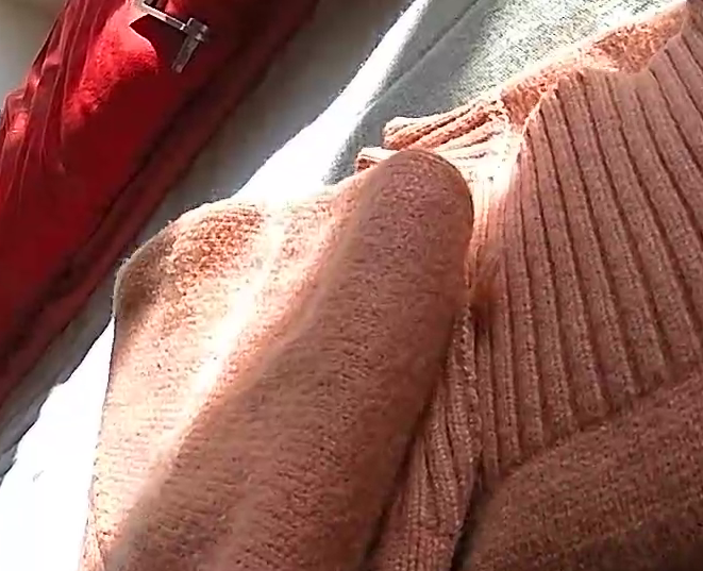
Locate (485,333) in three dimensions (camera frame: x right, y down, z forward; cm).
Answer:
(2.4, 0.8, 14.3)

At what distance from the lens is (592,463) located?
11.8cm

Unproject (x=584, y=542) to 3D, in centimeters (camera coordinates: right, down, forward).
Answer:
(3.6, 3.7, 11.2)

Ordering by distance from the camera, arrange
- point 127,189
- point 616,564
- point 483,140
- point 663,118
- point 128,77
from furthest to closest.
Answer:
point 127,189
point 128,77
point 483,140
point 663,118
point 616,564

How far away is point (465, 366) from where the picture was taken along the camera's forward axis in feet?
0.446

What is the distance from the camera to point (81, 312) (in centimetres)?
71.0

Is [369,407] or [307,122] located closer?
[369,407]

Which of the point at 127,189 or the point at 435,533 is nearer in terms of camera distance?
the point at 435,533

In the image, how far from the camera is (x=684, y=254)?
12.1cm

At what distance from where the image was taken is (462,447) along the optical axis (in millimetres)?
126

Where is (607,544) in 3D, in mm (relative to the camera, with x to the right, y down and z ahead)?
(39, 37, 108)

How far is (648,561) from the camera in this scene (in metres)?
0.103

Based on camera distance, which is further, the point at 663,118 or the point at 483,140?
the point at 483,140

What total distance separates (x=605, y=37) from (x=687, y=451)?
0.125 metres

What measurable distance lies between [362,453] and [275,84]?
15.00 inches

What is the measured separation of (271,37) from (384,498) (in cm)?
41.7

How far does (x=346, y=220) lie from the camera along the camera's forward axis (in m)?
0.152

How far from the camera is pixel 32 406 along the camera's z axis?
2.395ft

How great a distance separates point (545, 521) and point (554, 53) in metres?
0.143

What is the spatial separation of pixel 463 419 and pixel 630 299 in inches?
1.37

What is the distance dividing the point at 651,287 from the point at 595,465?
31 millimetres

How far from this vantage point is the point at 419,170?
0.145m

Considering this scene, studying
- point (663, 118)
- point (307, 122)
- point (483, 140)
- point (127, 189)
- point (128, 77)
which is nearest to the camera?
point (663, 118)
